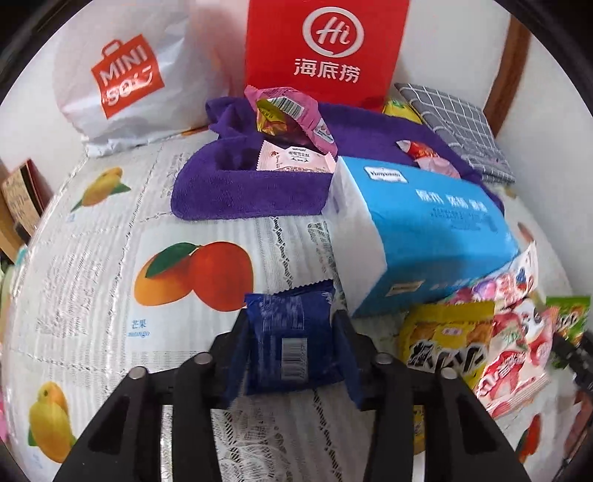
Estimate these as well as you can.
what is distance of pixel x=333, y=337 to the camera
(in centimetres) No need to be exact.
11 centimetres
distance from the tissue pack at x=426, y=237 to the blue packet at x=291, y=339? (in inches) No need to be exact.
3 inches
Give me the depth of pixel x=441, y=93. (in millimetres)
330 millimetres
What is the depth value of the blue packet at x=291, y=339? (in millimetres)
103 millimetres
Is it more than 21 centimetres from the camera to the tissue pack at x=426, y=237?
No
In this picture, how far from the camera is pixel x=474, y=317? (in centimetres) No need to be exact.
7 centimetres
